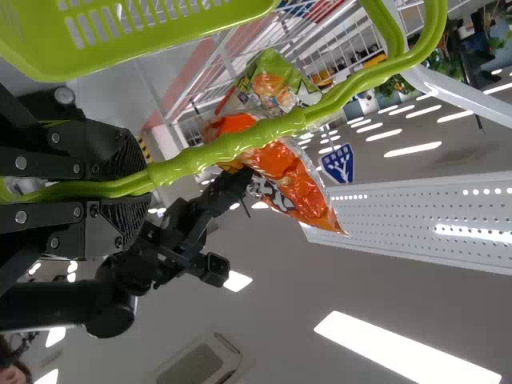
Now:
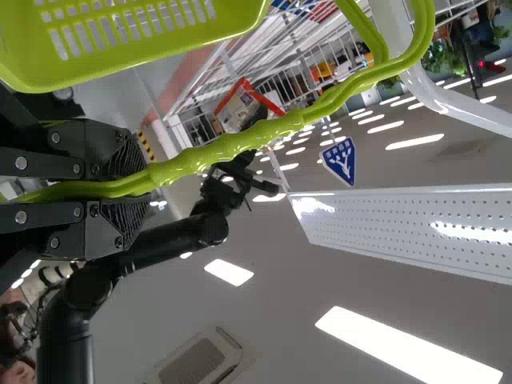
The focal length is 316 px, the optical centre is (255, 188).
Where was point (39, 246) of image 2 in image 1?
on the gripper
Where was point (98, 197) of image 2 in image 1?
on the gripper
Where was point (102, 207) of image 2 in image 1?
on the gripper
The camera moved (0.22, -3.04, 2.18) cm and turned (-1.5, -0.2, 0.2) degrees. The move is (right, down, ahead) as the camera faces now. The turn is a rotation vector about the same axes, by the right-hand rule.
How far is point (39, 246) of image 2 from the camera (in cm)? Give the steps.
Same point in image 1: it moves with the camera, so can't triangulate
Depth ≈ 14.5 cm
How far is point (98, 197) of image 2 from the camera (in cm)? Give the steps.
Same point in image 1: it moves with the camera, so can't triangulate
Depth ≈ 16.8 cm
